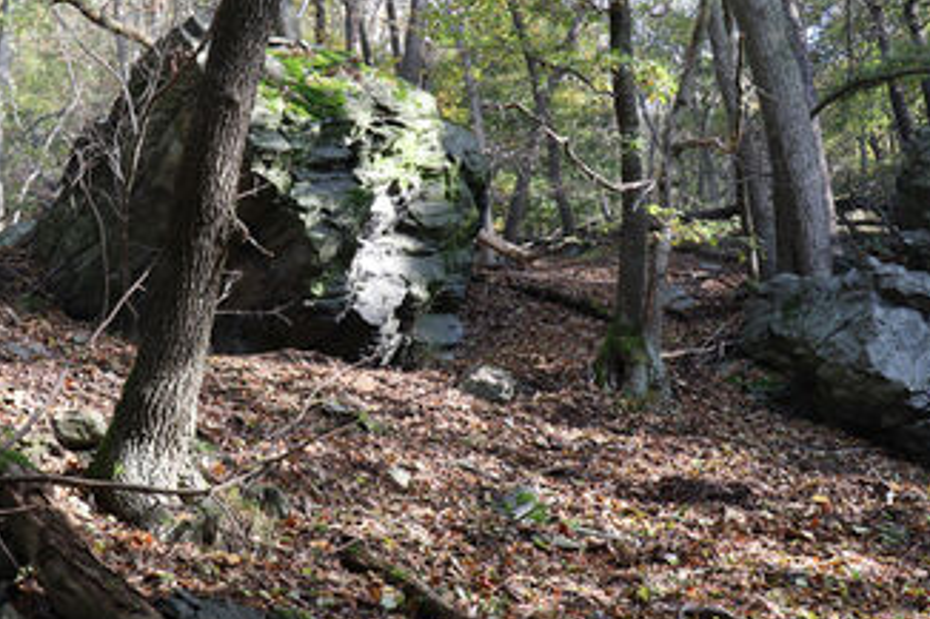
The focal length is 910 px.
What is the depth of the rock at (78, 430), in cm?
560.9
